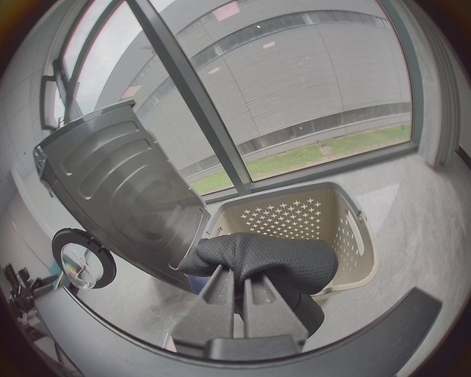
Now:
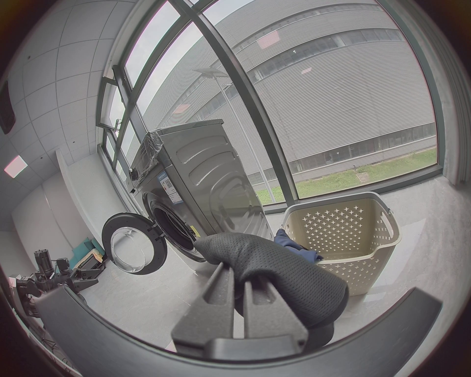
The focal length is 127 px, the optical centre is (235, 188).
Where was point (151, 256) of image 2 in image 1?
[101, 269]
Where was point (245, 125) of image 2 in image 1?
[180, 102]
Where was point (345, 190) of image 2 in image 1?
[307, 168]
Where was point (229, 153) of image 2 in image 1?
[142, 141]
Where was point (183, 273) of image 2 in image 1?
[140, 279]
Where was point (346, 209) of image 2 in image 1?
[296, 203]
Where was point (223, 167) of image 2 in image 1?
[130, 162]
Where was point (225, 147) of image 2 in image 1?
[135, 135]
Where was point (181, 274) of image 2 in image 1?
[139, 280]
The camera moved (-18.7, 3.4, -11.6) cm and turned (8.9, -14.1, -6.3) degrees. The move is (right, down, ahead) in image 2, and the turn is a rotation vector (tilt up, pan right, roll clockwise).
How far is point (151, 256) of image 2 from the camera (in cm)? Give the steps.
Match in image 1: (101, 269)
Lens distortion: too large to triangulate
Depth by eye ≈ 66.7 cm
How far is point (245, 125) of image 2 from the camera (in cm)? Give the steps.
Match in image 1: (180, 102)
Lens distortion: too large to triangulate
Depth by eye ≈ 90.9 cm
